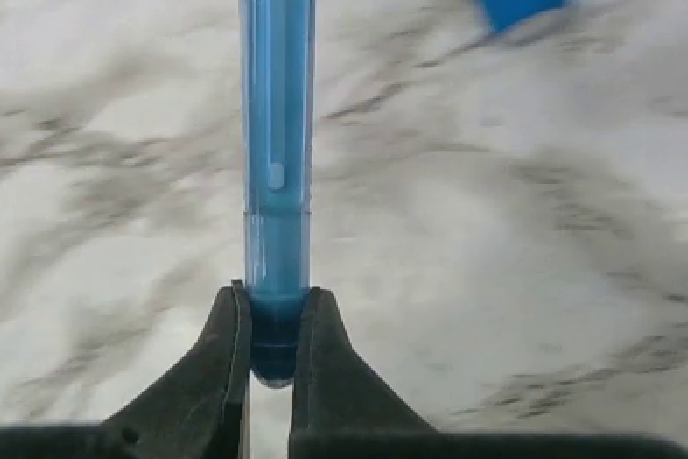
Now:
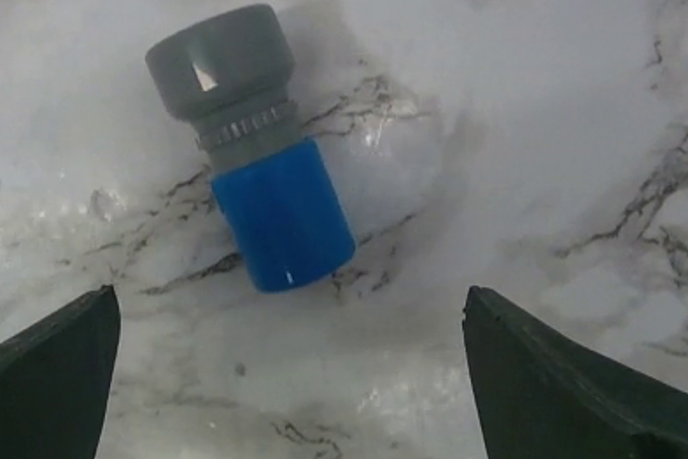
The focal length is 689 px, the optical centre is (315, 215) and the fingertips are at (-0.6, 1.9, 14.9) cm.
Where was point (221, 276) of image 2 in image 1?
[479, 50]
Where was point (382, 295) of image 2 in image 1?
[613, 55]
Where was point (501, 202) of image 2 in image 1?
out of view
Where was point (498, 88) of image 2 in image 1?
out of view
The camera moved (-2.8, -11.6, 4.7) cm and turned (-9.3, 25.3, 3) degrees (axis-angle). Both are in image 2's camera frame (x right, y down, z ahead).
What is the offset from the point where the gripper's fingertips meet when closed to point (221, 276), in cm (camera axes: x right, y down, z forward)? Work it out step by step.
Match in image 1: (479, 50)
Lens distortion: small
Corrected for the turn = (479, 50) rotated by (9.3, -25.3, -3) degrees = (157, -76)
Parallax in y = -76 - 276 = -352 px
Pixels from centre = -76 - 215 = -291 px
Depth = (focal length × move down - pixels from centre × move ahead) / parallax = (689 × (-11.6) - (-291) × 4.7) / (-352) = (-7992.4 - (-1367.7)) / (-352) = -6624.7 / (-352) = 18.8 cm
Right of the camera = (x - centre x) × depth / focal length = (221 - 315) × 18.8 / 689 = -2.6 cm
Down from the camera = (y - centre y) × depth / focal length = (276 - 215) × 18.8 / 689 = 1.7 cm
From the fingertips = (right, down, depth) - fingertips = (-2.6, 1.7, 18.8) - (-0.6, 1.9, 14.9) = (-2.0, -0.2, 3.9) cm
If I closed now, would that point be between the fingertips? no
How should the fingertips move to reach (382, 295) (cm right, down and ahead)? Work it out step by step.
Match in image 1: (613, 55)
Lens distortion: small
Corrected for the turn = (613, 55) rotated by (9.3, -25.3, -3) degrees = (287, -59)
Parallax in y = -59 - 295 = -354 px
Pixels from centre = -59 - 215 = -274 px
Depth = (focal length × move down - pixels from centre × move ahead) / parallax = (689 × (-11.6) - (-274) × 4.7) / (-354) = (-7992.4 - (-1287.8)) / (-354) = -6704.6 / (-354) = 18.9 cm
Right of the camera = (x - centre x) × depth / focal length = (382 - 315) × 18.9 / 689 = 1.8 cm
Down from the camera = (y - centre y) × depth / focal length = (295 - 215) × 18.9 / 689 = 2.2 cm
From the fingertips = (right, down, depth) - fingertips = (1.8, 2.2, 18.9) - (-0.6, 1.9, 14.9) = (2.4, 0.3, 4.0) cm
If I closed now, would that point be between the fingertips? no
